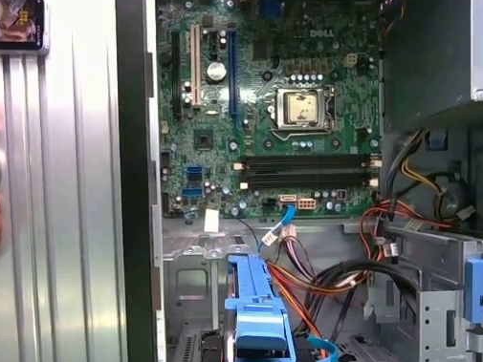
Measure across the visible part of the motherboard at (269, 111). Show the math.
Actual size: about 22.4 cm
Opposite edges: (269, 11), (269, 216)
Size in the image = 216 - 11 = 205 px
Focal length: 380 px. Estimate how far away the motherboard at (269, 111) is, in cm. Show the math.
Distance from the camera = focal length * actual size / size in the image = 380 * 22.4 / 205 = 41.5 cm
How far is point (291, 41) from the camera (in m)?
0.41
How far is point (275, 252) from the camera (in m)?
0.43
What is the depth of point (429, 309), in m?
0.28
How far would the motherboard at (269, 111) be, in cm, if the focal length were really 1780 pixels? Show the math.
Distance from the camera = focal length * actual size / size in the image = 1780 * 22.4 / 205 = 194.5 cm
